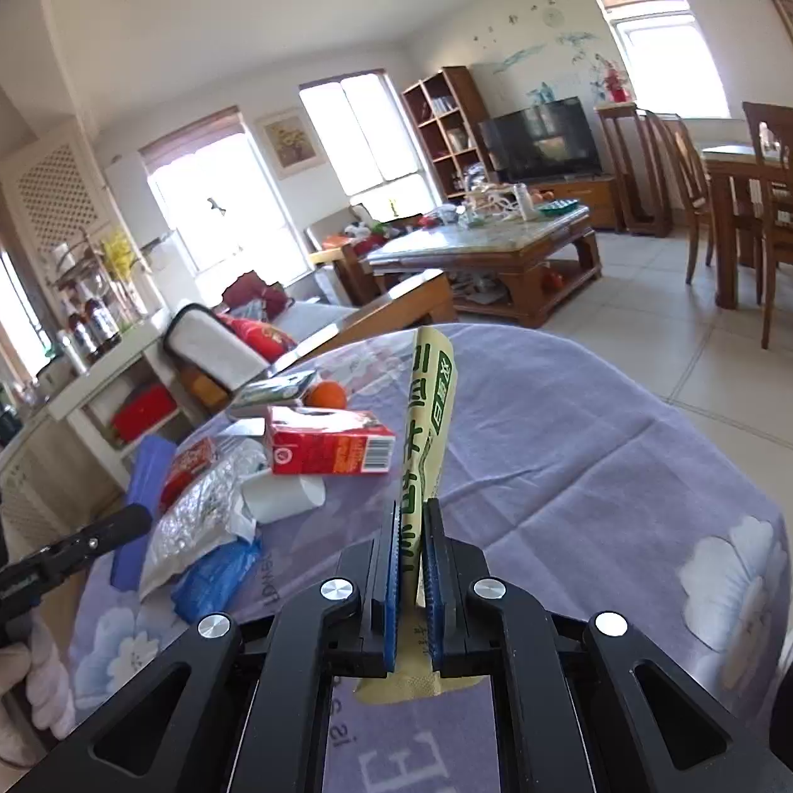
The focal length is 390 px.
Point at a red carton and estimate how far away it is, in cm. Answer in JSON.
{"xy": [309, 439], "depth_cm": 24.6}
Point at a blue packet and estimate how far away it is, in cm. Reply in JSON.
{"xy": [208, 584], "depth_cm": 22.3}
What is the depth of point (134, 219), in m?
2.071
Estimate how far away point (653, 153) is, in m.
1.970
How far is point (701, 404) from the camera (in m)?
1.036
